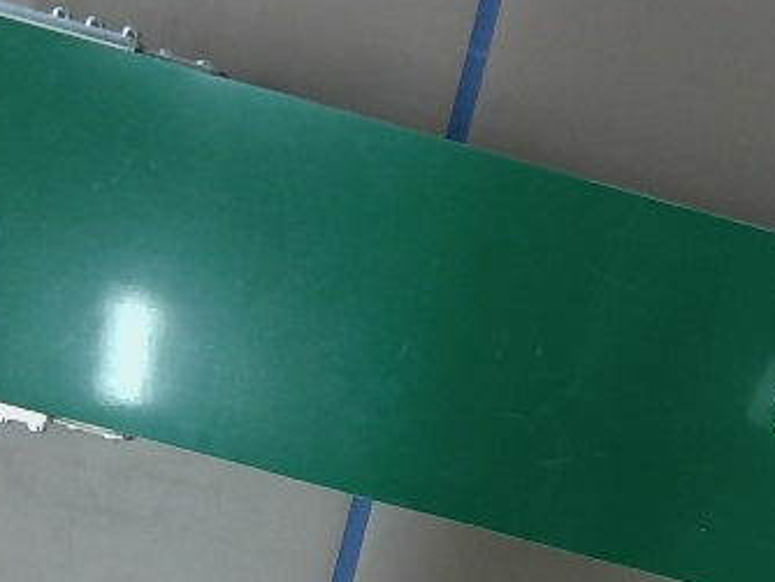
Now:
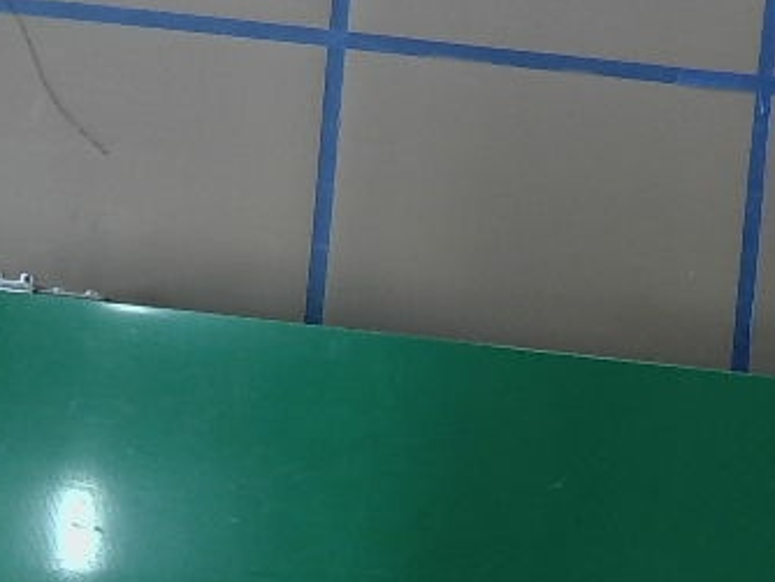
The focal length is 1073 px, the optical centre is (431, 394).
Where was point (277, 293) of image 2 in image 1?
[418, 101]
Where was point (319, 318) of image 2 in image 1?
[462, 137]
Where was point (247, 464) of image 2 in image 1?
[359, 301]
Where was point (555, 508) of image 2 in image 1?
[715, 412]
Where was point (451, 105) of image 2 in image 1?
out of view
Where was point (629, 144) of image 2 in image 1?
out of view
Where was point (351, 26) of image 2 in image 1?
out of view
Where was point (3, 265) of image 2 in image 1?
[105, 13]
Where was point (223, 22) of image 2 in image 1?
out of view
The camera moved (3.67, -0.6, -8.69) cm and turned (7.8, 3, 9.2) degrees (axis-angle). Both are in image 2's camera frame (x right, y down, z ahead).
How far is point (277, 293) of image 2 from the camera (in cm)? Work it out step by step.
Match in image 1: (418, 101)
Lens distortion: small
With the camera's turn undone = (418, 101) rotated by (-7.8, -3, -9.2) degrees = (329, 262)
Shift in x = 329 - 277 = 52 px
Pixels from centre = 329 - 431 = -102 px
Depth = (focal length * move right - pixels from centre * move ahead) / shift = (1073 * 3.67 - (-102) * (-8.69)) / 52 = (3937.91 - 886.38) / 52 = 3051.53 / 52 = 58.7 cm
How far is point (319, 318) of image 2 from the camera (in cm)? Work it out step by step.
Match in image 1: (462, 137)
Lens distortion: small
With the camera's turn undone = (462, 137) rotated by (-7.8, -3, -9.2) degrees = (377, 290)
Shift in x = 377 - 319 = 58 px
Pixels from centre = 377 - 431 = -54 px
Depth = (focal length * move right - pixels from centre * move ahead) / shift = (1073 * 3.67 - (-54) * (-8.69)) / 58 = (3937.91 - 469.26) / 58 = 3468.65 / 58 = 59.8 cm
